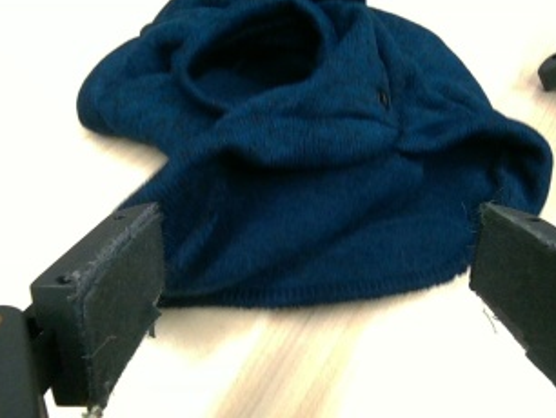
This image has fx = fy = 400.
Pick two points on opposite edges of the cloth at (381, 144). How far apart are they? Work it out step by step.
Real size ≈ 20.2 cm
Opposite edges: (149, 144), (547, 144)
Size in the image = 547 − 149 = 398 px
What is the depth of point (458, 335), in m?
0.180
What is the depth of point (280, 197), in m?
0.168
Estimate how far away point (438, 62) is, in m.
0.229
